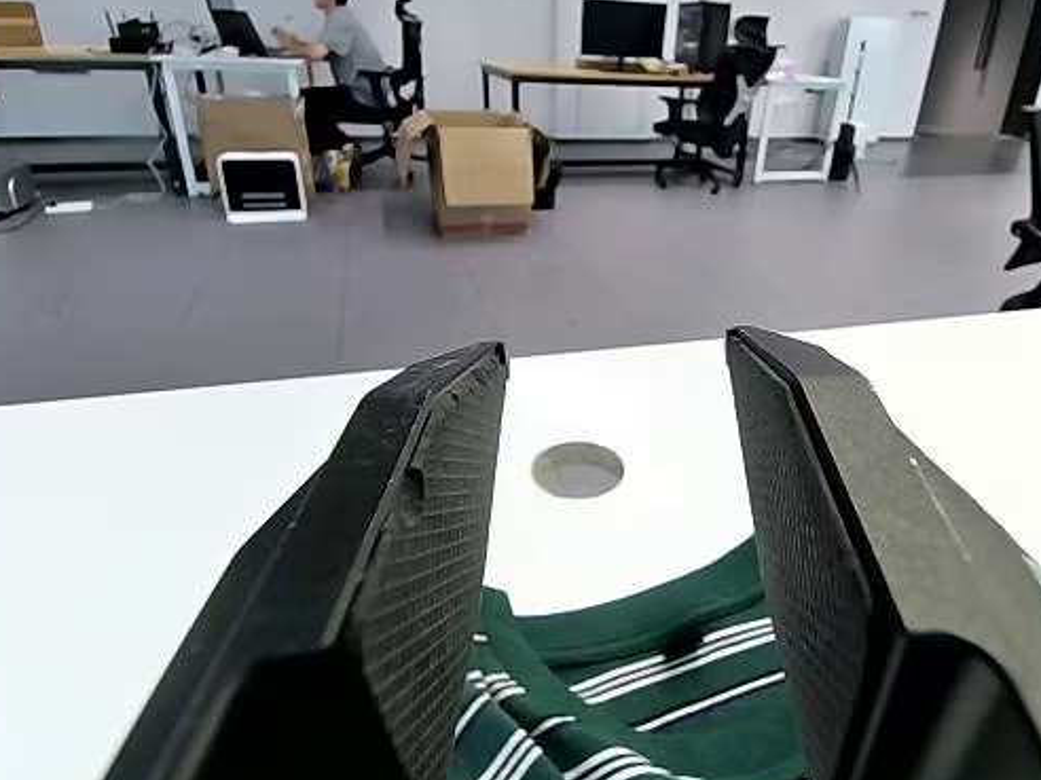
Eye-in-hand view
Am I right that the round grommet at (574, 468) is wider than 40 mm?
yes
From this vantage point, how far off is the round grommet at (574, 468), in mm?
382 mm
